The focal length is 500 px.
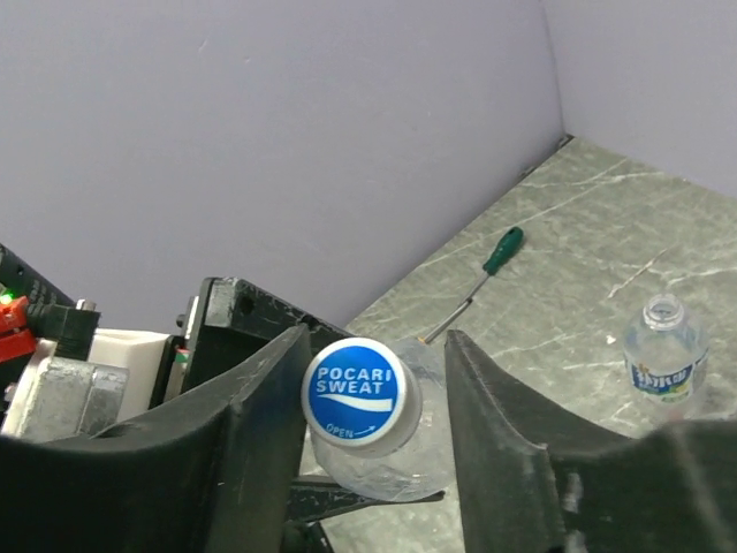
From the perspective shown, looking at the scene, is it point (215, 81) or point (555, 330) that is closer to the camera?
point (215, 81)

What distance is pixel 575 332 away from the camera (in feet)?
2.113

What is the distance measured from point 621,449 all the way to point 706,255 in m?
0.721

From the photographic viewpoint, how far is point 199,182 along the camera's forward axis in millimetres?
646

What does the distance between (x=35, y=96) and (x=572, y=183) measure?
73.6 centimetres

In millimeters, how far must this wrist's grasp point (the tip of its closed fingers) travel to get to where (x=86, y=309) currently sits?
91

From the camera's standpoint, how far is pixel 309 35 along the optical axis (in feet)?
2.034

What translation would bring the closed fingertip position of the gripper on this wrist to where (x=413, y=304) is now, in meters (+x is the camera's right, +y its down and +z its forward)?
(0.072, 0.027, 0.654)

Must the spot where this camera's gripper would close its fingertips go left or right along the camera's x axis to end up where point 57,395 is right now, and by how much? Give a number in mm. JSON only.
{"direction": "left", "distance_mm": 88}

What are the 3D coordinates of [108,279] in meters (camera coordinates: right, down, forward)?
(-0.331, 0.004, 0.653)

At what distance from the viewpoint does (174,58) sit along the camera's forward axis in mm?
570

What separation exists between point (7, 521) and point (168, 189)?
0.644 meters

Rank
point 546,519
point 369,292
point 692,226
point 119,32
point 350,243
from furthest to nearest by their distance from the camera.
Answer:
point 369,292, point 350,243, point 692,226, point 119,32, point 546,519

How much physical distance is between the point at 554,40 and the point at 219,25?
514 millimetres

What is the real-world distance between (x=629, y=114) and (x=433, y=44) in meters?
0.316

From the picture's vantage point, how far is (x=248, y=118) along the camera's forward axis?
2.083 ft

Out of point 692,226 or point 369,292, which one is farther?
point 369,292

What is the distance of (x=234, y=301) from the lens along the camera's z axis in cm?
20.2

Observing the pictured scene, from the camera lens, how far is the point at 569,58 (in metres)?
0.768

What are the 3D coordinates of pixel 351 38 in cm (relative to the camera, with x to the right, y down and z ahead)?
(-2.1, -30.8, 64.5)

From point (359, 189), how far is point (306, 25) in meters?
0.235

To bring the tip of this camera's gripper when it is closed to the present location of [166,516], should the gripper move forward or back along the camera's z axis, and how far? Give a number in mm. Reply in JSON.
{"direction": "back", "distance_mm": 88}

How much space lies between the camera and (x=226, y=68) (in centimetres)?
59.7

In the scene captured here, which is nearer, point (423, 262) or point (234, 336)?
point (234, 336)

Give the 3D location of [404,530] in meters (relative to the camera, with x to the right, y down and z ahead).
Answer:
(0.044, 0.302, 0.591)

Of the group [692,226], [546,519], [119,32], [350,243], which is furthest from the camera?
[350,243]

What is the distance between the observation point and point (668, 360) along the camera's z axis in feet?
1.400
